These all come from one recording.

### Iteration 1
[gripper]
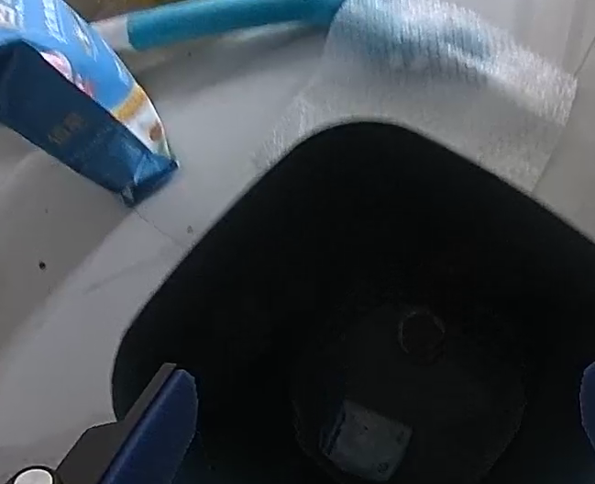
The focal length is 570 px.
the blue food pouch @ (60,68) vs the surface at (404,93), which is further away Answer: surface at (404,93)

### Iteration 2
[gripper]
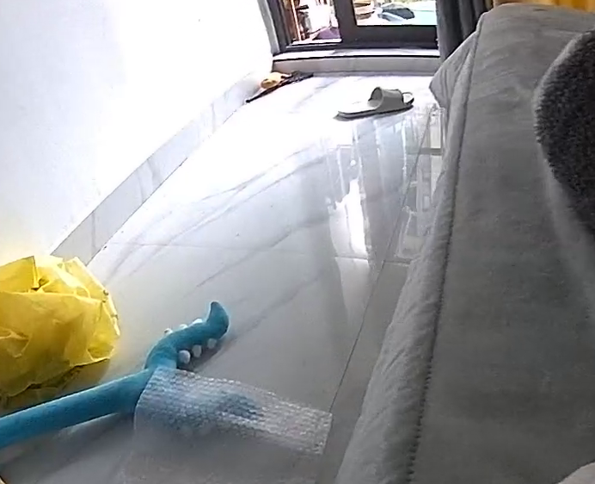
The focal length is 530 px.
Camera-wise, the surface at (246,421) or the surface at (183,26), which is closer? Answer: surface at (246,421)
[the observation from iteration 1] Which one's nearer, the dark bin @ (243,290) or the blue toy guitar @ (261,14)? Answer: dark bin
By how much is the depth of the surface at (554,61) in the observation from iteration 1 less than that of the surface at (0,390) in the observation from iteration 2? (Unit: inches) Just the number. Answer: 8.1

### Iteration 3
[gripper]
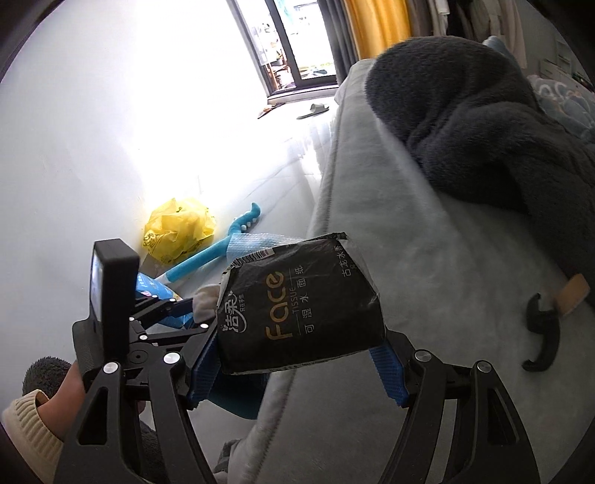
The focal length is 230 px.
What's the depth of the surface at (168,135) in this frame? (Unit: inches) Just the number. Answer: 37.0
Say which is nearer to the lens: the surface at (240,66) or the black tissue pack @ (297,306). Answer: black tissue pack @ (297,306)

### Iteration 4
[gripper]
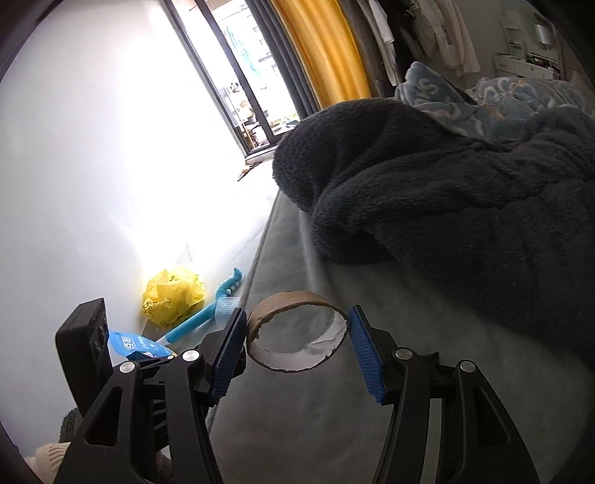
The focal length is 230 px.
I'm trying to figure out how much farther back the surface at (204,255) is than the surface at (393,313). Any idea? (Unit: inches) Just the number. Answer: 43.2

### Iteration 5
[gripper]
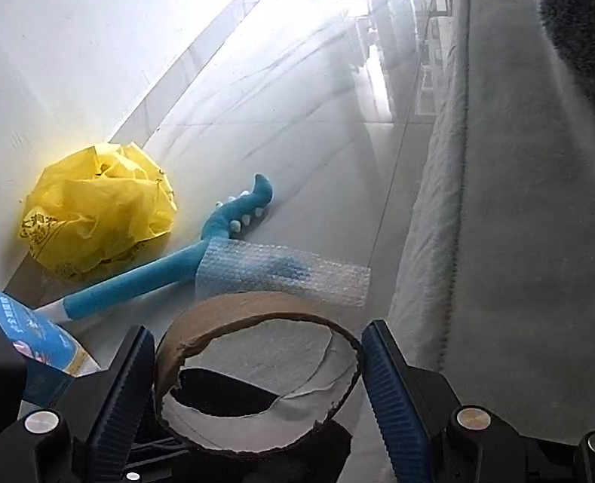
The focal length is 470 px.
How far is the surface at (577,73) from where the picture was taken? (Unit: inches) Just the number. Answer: 9.7

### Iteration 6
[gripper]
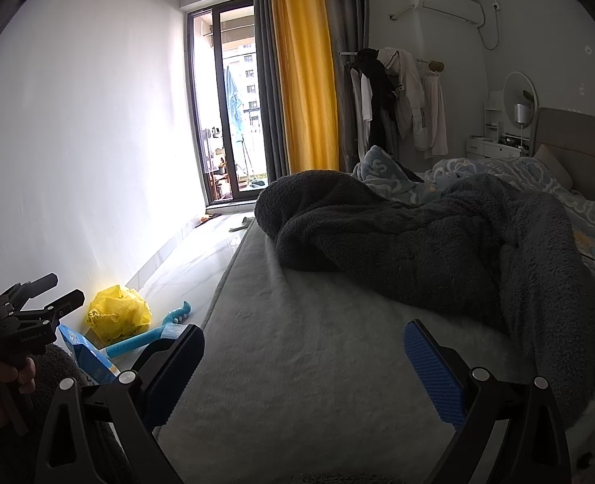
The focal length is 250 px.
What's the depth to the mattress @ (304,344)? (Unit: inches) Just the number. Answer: 12.0
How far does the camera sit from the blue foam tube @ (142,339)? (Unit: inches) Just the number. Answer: 32.9
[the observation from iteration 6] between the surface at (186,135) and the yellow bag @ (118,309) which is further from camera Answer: surface at (186,135)
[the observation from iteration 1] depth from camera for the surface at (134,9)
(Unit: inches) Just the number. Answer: 29.9
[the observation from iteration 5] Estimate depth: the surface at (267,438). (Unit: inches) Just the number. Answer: 5.0
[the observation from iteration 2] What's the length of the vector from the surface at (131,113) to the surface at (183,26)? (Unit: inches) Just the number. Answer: 16.6
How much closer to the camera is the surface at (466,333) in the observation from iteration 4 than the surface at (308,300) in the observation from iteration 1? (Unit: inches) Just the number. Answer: 9.9
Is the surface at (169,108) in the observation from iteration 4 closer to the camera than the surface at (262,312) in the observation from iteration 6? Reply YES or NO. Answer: NO.
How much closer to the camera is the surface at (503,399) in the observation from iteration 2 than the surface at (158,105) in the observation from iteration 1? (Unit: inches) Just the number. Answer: 19.6
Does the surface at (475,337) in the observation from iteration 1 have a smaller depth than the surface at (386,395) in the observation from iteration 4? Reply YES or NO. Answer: NO.
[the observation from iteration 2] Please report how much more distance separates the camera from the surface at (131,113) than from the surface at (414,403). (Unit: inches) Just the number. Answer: 45.3
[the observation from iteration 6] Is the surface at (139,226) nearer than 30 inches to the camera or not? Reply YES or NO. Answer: NO.
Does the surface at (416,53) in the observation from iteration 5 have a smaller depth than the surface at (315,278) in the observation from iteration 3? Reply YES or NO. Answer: NO.
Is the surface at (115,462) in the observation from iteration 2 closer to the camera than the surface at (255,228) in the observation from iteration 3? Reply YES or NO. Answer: YES.
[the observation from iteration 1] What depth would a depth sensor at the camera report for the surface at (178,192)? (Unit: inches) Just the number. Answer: 25.8
